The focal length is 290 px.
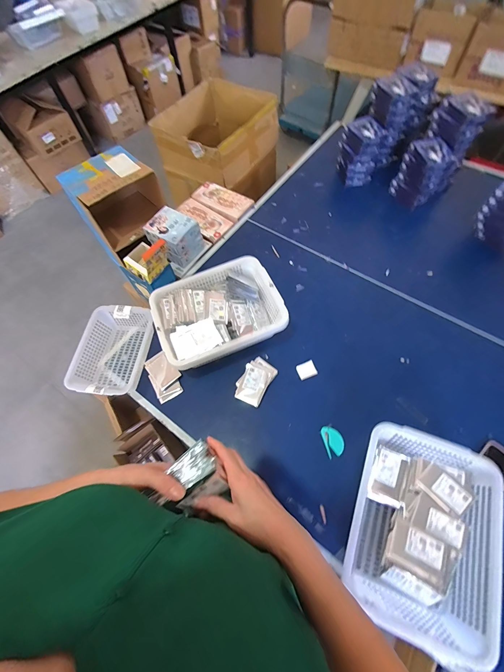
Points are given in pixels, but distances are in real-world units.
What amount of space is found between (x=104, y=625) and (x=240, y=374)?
0.662 metres

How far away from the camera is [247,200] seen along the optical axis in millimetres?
1198

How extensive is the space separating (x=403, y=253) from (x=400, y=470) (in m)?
0.746

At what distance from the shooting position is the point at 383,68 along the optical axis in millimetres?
1716

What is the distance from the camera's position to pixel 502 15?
4.720 feet

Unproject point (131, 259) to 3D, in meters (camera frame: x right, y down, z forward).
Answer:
(-0.379, -0.241, 0.897)

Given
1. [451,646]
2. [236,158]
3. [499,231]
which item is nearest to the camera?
[451,646]

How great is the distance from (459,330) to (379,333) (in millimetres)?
233

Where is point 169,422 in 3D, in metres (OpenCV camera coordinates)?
(-0.238, 0.250, 0.823)

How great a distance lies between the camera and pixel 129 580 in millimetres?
210

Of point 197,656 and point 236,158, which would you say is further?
point 236,158

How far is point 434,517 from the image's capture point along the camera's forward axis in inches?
24.27

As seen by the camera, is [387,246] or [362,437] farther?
[387,246]

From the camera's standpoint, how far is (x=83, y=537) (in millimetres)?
239

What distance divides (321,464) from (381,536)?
0.189 meters

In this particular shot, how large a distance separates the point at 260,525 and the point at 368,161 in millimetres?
1272

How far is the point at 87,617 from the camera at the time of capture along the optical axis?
178 mm

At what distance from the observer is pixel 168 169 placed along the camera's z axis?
147.7 centimetres

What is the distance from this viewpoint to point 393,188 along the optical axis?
1133 mm

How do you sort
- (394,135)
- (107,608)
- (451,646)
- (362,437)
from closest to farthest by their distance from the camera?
1. (107,608)
2. (451,646)
3. (362,437)
4. (394,135)

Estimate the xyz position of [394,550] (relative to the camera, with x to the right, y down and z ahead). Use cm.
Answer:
(29.7, 44.5, 59.3)

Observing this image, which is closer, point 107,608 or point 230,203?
point 107,608

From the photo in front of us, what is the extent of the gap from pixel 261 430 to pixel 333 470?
0.207 meters
